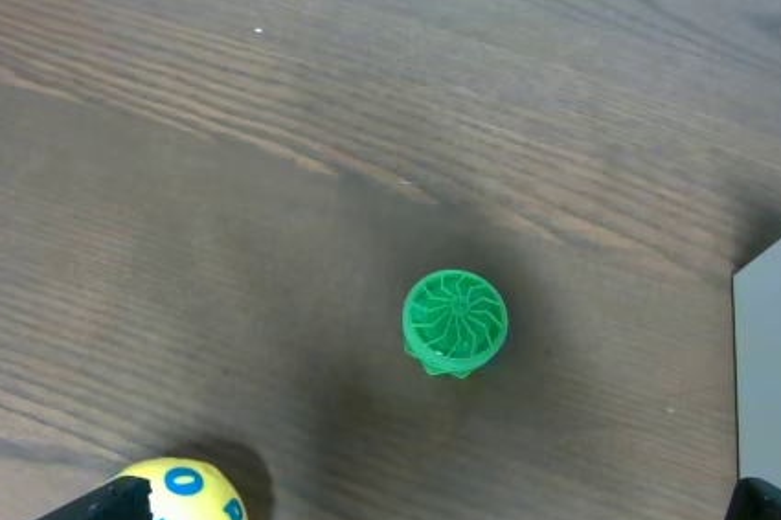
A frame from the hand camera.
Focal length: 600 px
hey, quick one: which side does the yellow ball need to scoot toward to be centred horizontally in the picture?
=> right
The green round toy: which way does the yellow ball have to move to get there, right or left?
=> right
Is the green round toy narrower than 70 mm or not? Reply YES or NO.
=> YES
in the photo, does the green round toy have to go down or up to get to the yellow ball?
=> down
